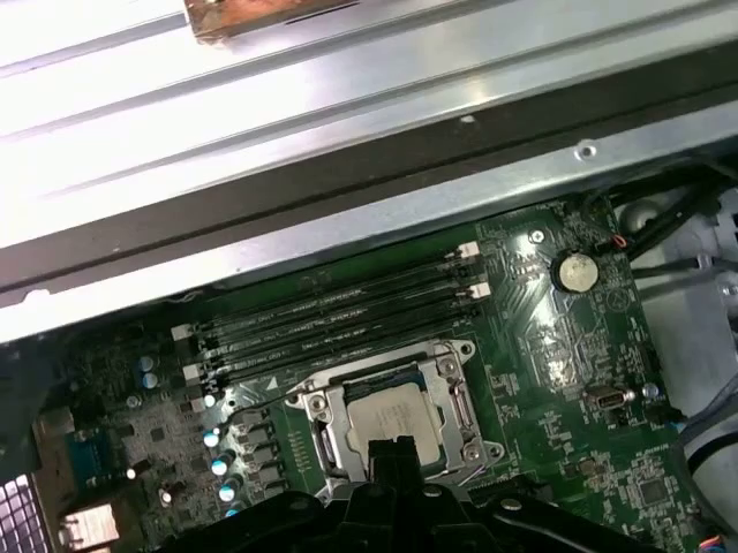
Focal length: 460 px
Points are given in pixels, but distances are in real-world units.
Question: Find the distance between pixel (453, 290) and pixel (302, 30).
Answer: About 17.4 cm

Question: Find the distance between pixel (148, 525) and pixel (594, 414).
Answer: About 24.2 cm

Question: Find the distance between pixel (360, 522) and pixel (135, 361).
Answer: About 18.9 cm

